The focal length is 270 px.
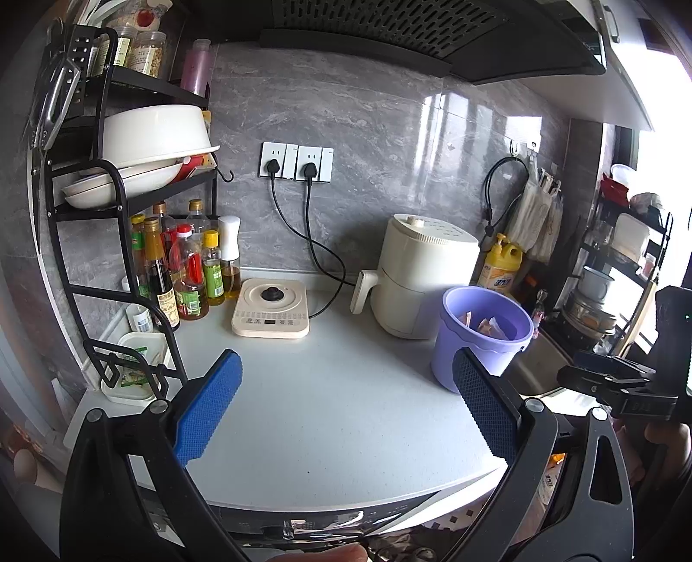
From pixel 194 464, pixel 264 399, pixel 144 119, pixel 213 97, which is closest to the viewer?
pixel 144 119

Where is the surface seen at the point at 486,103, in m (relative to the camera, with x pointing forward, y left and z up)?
(0.577, -0.414, 0.512)

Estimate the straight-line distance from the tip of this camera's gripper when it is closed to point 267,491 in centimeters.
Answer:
30.1

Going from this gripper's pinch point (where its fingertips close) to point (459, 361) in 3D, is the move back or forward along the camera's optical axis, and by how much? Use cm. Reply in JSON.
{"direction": "back", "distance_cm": 2.6}

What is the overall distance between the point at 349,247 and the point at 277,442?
20.73 inches

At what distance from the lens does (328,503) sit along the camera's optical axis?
25.9 centimetres

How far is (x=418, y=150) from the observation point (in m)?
0.629

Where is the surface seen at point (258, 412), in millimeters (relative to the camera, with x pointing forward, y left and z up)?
(378, 141, -219)

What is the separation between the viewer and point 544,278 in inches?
30.41

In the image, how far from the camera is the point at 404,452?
13.66 inches

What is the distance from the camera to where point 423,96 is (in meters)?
0.559

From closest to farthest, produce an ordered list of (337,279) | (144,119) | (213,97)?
(144,119) < (213,97) < (337,279)

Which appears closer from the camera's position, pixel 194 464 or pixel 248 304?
pixel 194 464

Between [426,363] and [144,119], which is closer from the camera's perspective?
[144,119]

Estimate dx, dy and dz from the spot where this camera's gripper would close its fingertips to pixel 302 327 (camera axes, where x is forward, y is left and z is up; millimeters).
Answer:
(421, 91, -72)

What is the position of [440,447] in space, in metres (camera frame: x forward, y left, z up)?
(0.356, -0.157, -0.282)

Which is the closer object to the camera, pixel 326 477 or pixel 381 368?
pixel 326 477

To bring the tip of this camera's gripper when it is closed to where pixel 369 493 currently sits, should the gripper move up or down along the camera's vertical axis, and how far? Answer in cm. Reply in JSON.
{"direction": "down", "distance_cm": 26.5}

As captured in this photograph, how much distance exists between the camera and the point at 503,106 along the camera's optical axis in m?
0.583

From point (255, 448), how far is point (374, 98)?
0.760 m

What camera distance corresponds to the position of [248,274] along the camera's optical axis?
0.705 meters

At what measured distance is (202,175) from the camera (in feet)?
1.505

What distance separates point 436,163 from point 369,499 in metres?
0.757

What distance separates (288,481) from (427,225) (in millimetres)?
567

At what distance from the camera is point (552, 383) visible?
607 mm

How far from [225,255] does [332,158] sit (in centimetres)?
35.2

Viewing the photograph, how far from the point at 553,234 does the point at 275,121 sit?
92.9cm
